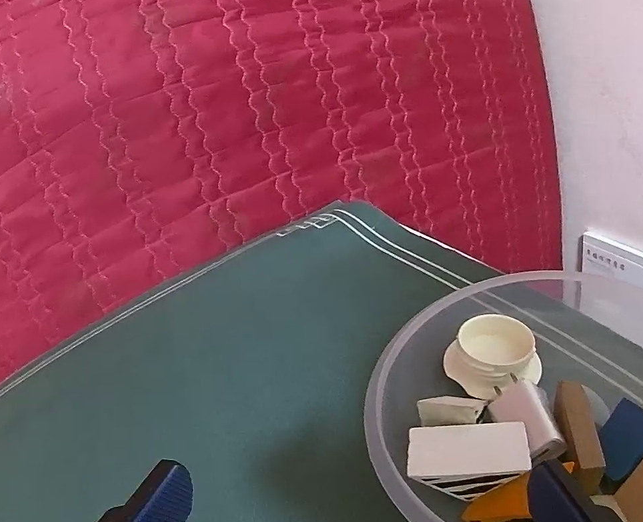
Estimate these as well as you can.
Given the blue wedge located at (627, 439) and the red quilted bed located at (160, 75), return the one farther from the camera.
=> The red quilted bed, I'd say.
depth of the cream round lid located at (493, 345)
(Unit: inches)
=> The cream round lid located at (493, 345) sits about 9.1 inches away.
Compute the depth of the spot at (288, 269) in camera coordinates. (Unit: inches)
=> Approximately 17.9 inches.
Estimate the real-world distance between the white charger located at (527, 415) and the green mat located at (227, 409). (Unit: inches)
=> My estimate is 8.2 inches.
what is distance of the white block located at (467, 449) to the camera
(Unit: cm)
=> I'd say 16.7 centimeters.
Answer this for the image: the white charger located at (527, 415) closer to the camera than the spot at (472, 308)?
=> yep
